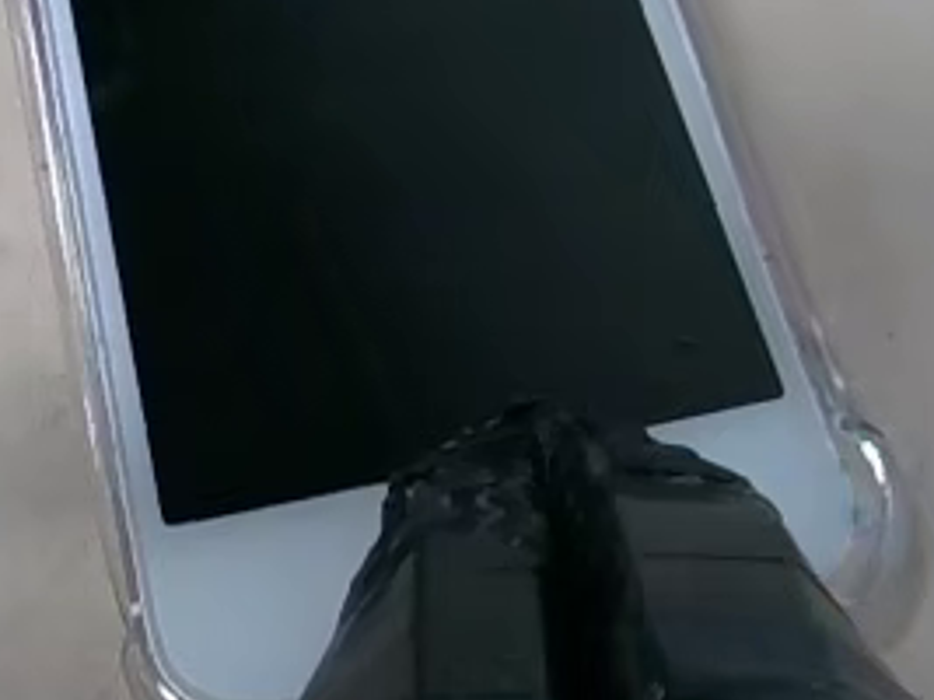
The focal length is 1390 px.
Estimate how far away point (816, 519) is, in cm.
10.6
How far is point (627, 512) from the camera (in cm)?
7.9
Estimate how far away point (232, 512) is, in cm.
10.9
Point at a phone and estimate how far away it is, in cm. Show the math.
Position in the image: (425, 145)
Edges: (46, 201), (698, 57)
Size in pixels = √((698 - 46)² + (201 - 57)²) = 668 px
True size ≈ 5.9 cm
Distance = focal length × true size / size in pixels = 1390 × 5.9 / 668 = 12.3 cm
